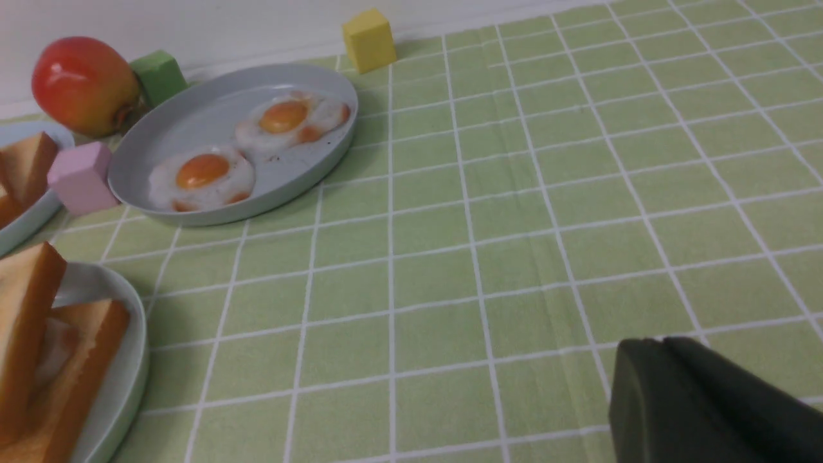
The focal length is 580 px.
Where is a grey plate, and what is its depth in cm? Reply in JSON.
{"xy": [193, 121], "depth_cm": 48.4}
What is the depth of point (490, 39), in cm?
50.3
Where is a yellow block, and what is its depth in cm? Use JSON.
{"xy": [367, 31], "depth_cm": 47.8}
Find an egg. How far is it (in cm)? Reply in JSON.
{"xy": [201, 181], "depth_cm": 41.2}
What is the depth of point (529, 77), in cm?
44.8
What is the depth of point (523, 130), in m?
0.40
